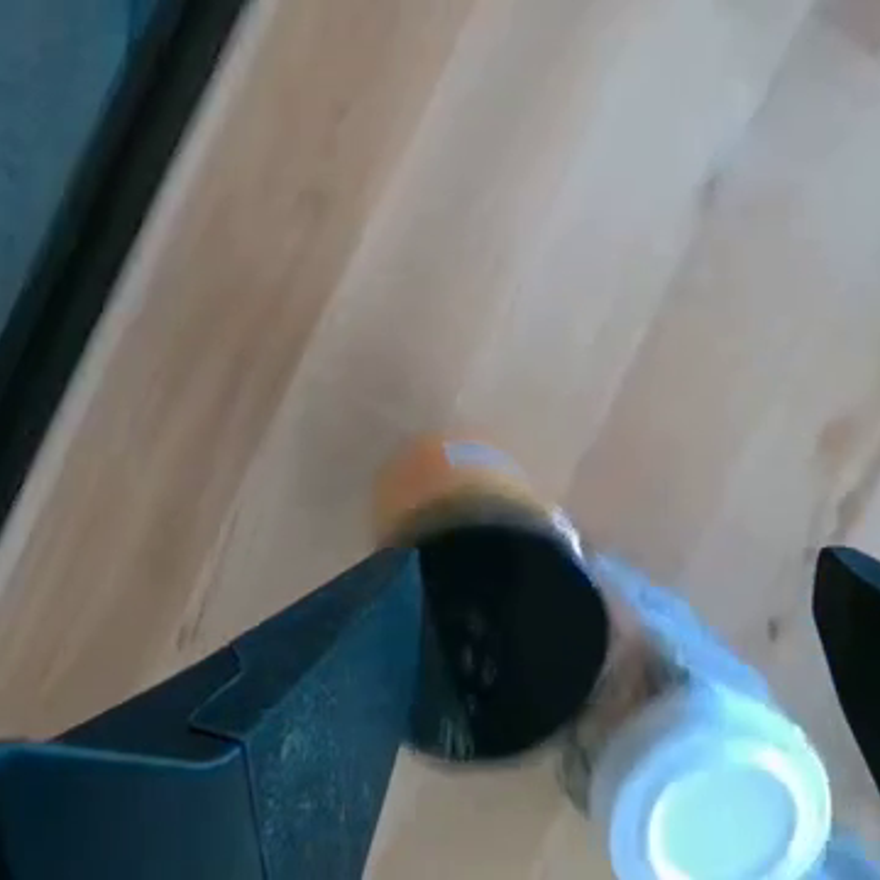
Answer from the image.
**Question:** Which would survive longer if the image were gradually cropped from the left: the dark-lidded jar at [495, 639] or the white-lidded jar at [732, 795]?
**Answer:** the white-lidded jar

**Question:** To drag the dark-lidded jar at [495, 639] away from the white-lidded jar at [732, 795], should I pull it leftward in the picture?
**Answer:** yes

